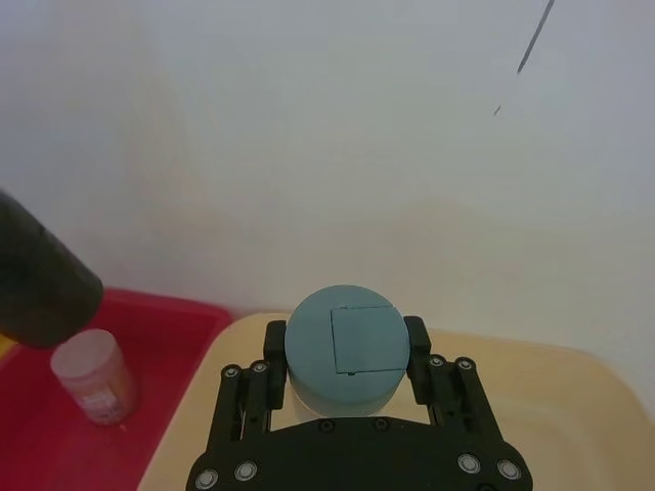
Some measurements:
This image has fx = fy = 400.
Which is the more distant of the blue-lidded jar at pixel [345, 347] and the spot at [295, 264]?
the spot at [295, 264]
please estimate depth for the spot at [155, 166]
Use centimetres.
32 centimetres
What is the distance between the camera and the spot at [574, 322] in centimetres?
34 centimetres
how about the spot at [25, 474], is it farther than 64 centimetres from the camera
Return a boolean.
false
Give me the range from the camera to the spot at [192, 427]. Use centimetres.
32 centimetres
